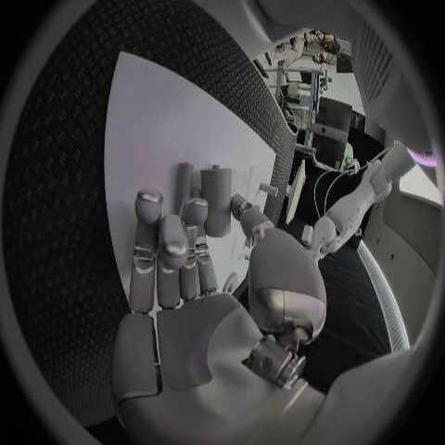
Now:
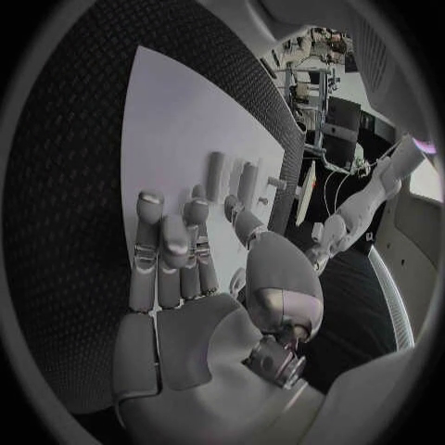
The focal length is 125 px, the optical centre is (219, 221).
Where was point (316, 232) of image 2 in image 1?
[306, 235]
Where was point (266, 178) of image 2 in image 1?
[257, 184]
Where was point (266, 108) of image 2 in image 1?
[258, 113]
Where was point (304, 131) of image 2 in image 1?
[295, 132]
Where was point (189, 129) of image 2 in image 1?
[177, 141]
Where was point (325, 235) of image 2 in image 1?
[316, 237]
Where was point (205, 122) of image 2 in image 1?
[194, 132]
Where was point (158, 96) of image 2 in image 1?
[142, 107]
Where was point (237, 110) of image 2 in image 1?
[228, 117]
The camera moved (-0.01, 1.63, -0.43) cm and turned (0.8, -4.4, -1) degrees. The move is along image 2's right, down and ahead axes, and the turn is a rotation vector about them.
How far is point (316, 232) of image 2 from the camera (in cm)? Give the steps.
In image 1: (306, 235)
Lens distortion: too large to triangulate
Depth ≈ 35.0 cm
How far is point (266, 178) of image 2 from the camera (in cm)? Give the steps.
In image 1: (257, 184)
Lens distortion: too large to triangulate
Depth ≈ 27.3 cm
